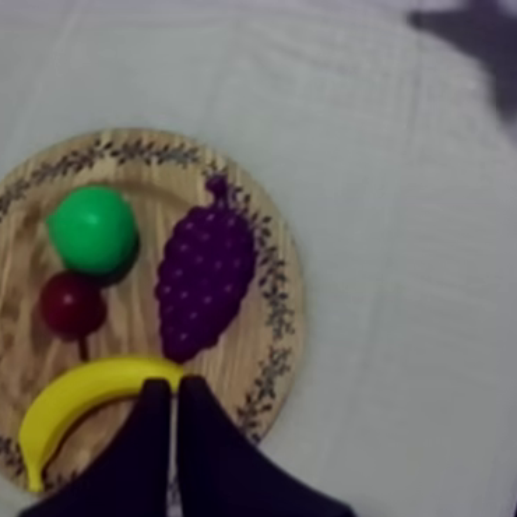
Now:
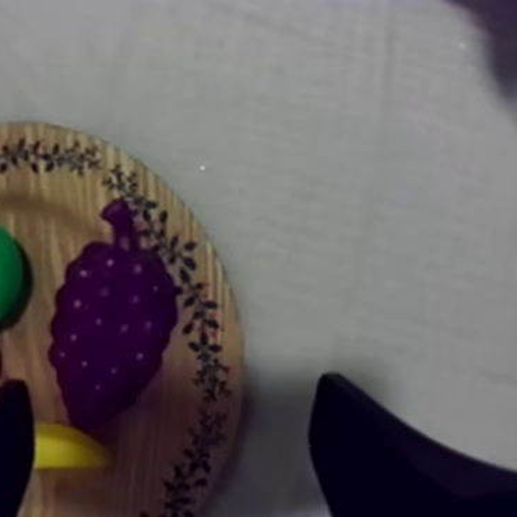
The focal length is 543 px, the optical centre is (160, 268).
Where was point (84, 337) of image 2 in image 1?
[187, 273]
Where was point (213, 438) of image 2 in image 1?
[278, 369]
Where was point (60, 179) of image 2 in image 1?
[168, 170]
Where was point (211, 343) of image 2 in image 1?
[280, 292]
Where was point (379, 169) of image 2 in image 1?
[408, 173]
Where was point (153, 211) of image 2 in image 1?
[239, 194]
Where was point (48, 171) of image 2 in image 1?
[158, 164]
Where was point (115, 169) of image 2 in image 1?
[211, 164]
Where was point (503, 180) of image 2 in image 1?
[504, 183]
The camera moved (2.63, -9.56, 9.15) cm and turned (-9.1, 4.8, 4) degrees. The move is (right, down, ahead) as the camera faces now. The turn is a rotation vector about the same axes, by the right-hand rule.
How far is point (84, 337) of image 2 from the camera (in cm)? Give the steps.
Match in image 1: (187, 273)
Lens distortion: small
Without the rotation = (187, 273) rotated by (9.1, -4.8, -4) degrees = (139, 186)
Shift in y = 186 - 337 = -151 px
Pixels from centre = 186 - 268 = -82 px
Depth = (focal length * move down - pixels from centre * move ahead) / shift = (543 * (-9.56) - (-82) * 9.15) / (-151) = (-5191.08 - (-750.3)) / (-151) = -4440.78 / (-151) = 29.4 cm
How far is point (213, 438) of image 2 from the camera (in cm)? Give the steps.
Match in image 1: (278, 369)
Lens distortion: too large to triangulate
Estimated depth ~ 31.2 cm
